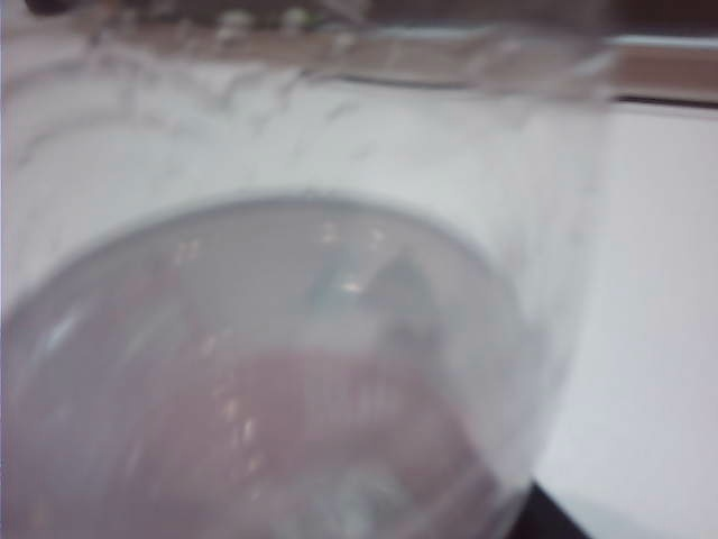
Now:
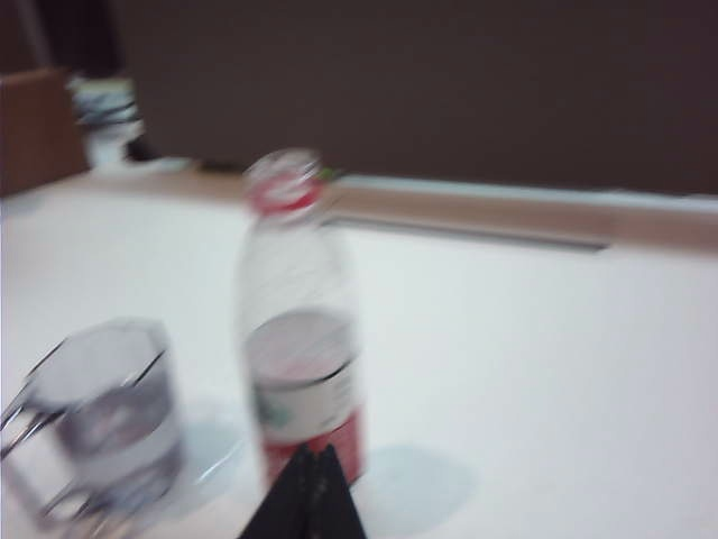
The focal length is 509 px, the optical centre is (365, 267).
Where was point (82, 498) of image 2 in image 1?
out of view
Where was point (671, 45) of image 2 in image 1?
out of view
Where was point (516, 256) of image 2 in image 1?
[622, 122]
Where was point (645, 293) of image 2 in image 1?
out of view
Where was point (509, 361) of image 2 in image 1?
[668, 306]
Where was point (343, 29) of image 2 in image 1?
out of view
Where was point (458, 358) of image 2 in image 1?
[565, 302]
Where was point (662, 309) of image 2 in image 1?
out of view
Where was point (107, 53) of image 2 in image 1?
out of view
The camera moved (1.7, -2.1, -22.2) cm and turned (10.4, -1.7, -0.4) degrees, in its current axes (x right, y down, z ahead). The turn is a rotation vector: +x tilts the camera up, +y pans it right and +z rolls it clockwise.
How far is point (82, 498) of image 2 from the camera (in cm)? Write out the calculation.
In image 1: out of view, so can't triangulate
Estimated depth ≈ 35.2 cm
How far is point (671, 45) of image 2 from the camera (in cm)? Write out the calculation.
In image 1: out of view, so can't triangulate
Estimated depth ≈ 57.3 cm
